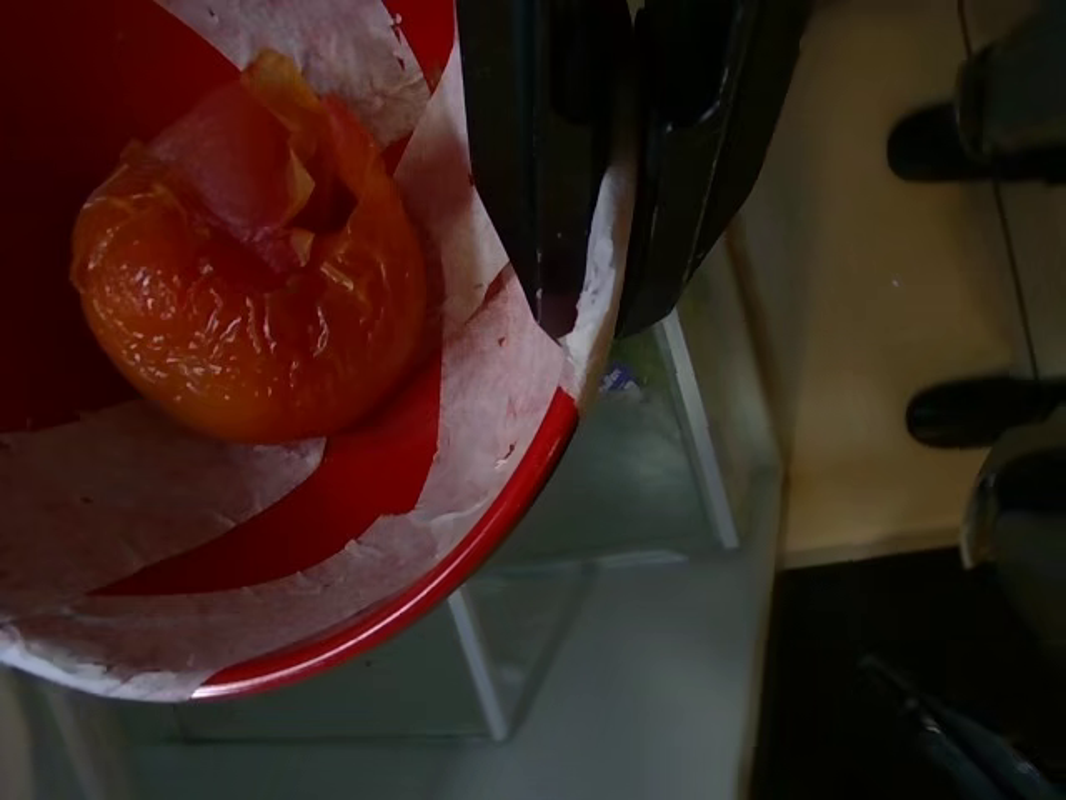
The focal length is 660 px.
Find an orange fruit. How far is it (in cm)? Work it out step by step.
Position in the image: (250, 270)
Opposite edges: (161, 135), (359, 418)
Span in the image = sqrt((359 - 161)^2 + (418 - 135)^2) = 345 px
Physical span: about 6.6 cm
Distance from the camera = focal length * physical span / span in the image = 660 * 6.6 / 345 = 12.6 cm
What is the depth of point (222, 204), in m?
0.12
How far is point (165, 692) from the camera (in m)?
0.09
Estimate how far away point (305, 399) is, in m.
0.12
